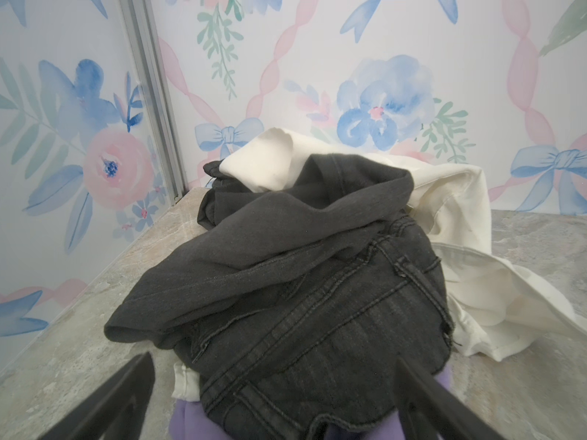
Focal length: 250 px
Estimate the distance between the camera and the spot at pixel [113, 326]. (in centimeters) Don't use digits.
nineteen centimetres
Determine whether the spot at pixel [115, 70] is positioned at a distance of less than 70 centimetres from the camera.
yes
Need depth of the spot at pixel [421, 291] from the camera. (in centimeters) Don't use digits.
eighteen centimetres
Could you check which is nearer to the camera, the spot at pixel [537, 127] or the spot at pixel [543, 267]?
the spot at pixel [543, 267]
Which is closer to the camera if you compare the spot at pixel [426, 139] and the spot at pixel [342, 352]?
the spot at pixel [342, 352]
